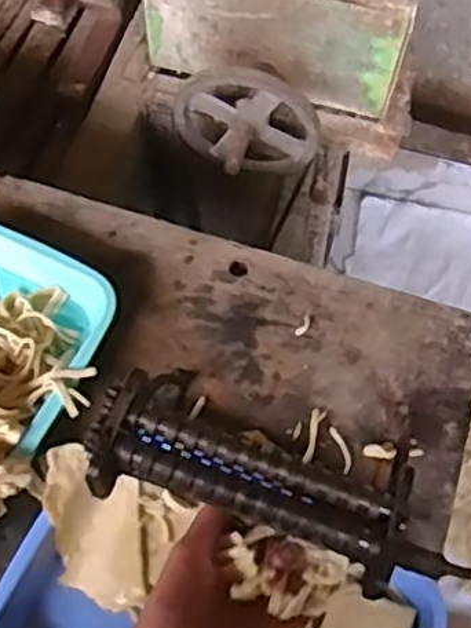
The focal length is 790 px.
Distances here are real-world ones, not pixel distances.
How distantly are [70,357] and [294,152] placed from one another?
0.467 meters

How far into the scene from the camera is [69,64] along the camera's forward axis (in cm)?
134.1

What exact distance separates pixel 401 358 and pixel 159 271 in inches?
9.84

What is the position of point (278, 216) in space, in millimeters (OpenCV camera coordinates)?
(69, -155, 1235)

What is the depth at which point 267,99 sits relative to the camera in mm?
971

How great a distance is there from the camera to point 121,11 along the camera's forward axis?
1.352 m

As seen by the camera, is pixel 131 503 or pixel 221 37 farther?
pixel 221 37

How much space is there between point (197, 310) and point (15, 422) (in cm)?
19.4

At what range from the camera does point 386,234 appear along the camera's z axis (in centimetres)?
173.4

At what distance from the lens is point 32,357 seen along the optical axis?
71.1 centimetres

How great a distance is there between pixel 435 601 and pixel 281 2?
69.0cm

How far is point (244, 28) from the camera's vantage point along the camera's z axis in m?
0.998

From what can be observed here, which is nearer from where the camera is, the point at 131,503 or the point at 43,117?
the point at 131,503

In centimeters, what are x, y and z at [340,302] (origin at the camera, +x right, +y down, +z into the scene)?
(10.4, -1.2, 77.1)

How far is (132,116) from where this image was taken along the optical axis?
44.99 inches

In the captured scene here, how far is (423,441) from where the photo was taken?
70.7 centimetres

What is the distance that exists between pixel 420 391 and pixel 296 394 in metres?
0.114

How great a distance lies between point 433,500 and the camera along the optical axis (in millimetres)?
690

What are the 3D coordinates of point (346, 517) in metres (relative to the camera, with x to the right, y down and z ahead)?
(0.061, 0.109, 0.445)

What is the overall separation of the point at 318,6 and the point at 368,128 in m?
0.204

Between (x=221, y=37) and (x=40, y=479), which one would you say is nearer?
(x=40, y=479)

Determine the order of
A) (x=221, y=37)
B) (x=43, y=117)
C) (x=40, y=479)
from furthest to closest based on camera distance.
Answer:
(x=43, y=117) → (x=221, y=37) → (x=40, y=479)

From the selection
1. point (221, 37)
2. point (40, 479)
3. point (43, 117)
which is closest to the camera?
point (40, 479)
